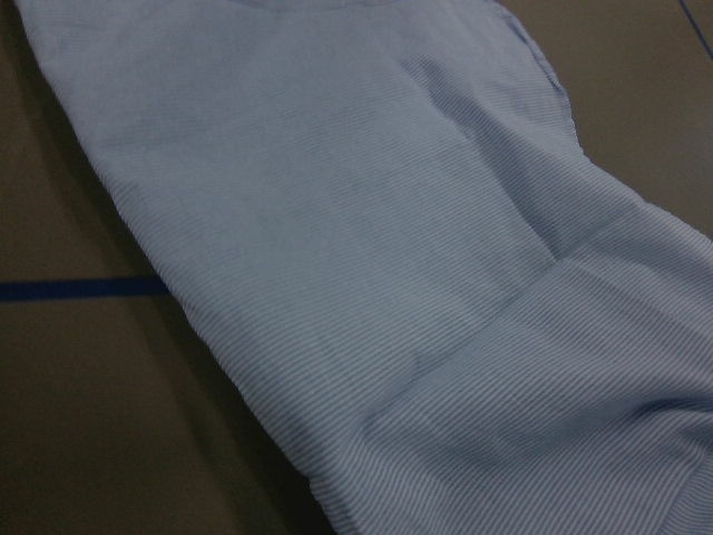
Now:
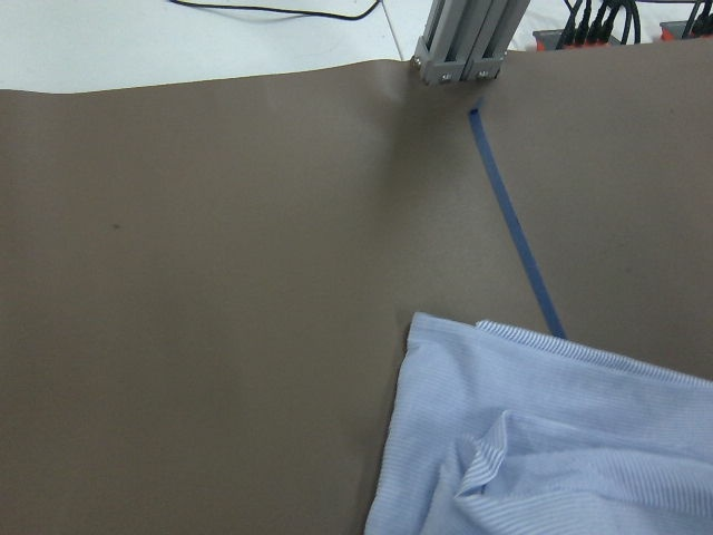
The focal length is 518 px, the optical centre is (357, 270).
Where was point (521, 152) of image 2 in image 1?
out of view
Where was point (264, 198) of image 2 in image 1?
out of view
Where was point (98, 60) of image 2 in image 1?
out of view
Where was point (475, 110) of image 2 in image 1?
out of view
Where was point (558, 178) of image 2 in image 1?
out of view
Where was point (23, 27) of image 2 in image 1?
out of view
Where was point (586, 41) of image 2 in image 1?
out of view
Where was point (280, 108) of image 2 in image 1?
out of view
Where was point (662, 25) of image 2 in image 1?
out of view
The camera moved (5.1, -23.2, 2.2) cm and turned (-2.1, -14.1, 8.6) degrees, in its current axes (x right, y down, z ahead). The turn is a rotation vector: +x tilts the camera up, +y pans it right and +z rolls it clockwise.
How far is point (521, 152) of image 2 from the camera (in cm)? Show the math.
Same point in image 1: out of view, so can't triangulate
Estimated depth ~ 41.1 cm
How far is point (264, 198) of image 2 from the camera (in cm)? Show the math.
Same point in image 1: out of view, so can't triangulate
Estimated depth ~ 36.7 cm
